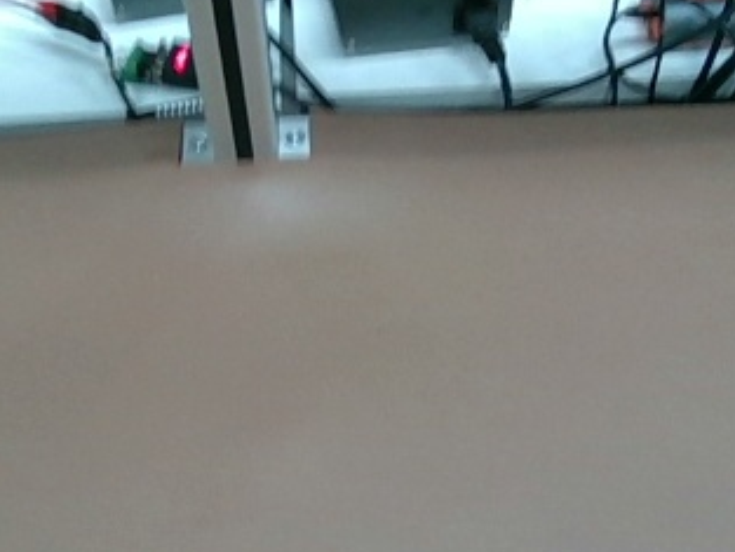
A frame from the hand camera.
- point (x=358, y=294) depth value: 48.9 cm
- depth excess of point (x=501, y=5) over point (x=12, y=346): 14.7 cm
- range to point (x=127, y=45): 62.6 cm
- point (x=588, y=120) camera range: 57.9 cm
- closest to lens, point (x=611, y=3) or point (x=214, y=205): Point (x=214, y=205)
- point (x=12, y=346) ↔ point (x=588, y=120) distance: 36.6 cm
